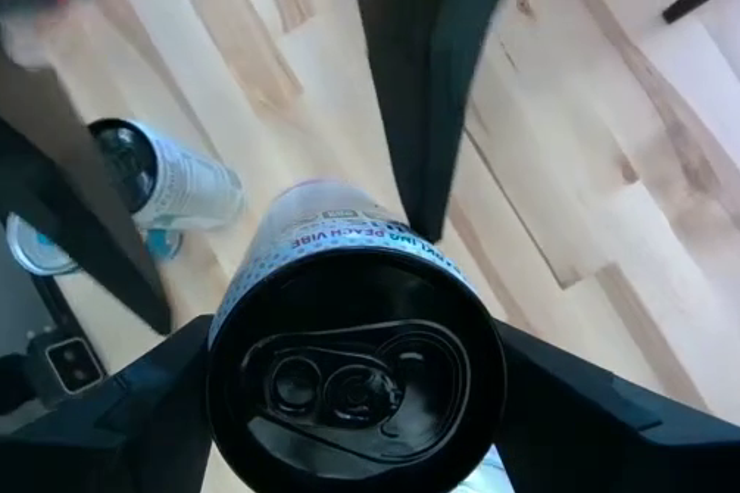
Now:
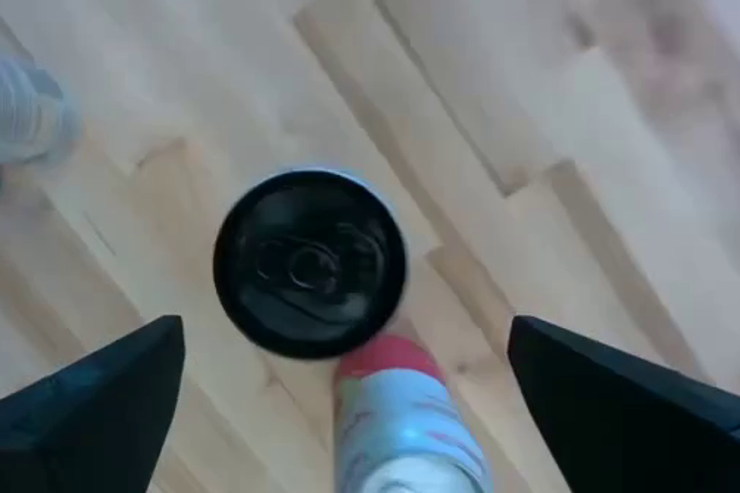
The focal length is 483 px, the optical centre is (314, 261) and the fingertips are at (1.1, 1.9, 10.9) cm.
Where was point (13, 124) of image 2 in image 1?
[219, 206]
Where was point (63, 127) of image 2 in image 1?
[238, 207]
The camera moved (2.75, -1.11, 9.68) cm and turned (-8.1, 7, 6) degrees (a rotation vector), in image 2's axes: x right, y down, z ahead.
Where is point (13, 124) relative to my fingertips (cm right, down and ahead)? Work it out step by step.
Match in image 1: (219, 206)
Lens distortion: small
With the camera's turn undone = (219, 206) rotated by (8.1, -7, -6) degrees = (143, 146)
Shift in x = 143 − 13 = 130 px
Pixels from centre = 143 − 314 = -171 px
Depth = (focal length × move right − pixels from centre × move ahead) ÷ shift = (483 × 2.75 − (-171) × 9.68) ÷ 130 = (1328.25 − (-1655.28)) ÷ 130 = 2983.53 ÷ 130 = 23.0 cm
Right of the camera ≈ -14.5 cm
Down from the camera ≈ -6.6 cm
From the fingertips = (right, down, depth) − fingertips = (-14.5, -6.6, 23.0) − (1.1, 1.9, 10.9) = (-15.6, -8.5, 12.1) cm
Between the fingers? no
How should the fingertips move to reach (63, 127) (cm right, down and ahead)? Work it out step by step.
Match in image 1: (238, 207)
Lens distortion: small
With the camera's turn undone = (238, 207) rotated by (8.1, -7, -6) degrees = (164, 146)
Shift in x = 164 − 63 = 101 px
Pixels from centre = 164 − 314 = -150 px
Depth = (focal length × move right − pixels from centre × move ahead) ÷ shift = (483 × 2.75 − (-150) × 9.68) ÷ 101 = (1328.25 − (-1452)) ÷ 101 = 2780.25 ÷ 101 = 27.5 cm
Right of the camera = (x − centre x) × depth ÷ focal length = (63 − 314) × 27.5 ÷ 483 = -14.3 cm
Down from the camera = (y − centre y) × depth ÷ focal length = (127 − 261) × 27.5 ÷ 483 = -7.6 cm
From the fingertips = (right, down, depth) − fingertips = (-14.3, -7.6, 27.5) − (1.1, 1.9, 10.9) = (-15.4, -9.5, 16.6) cm
Between the fingers? no
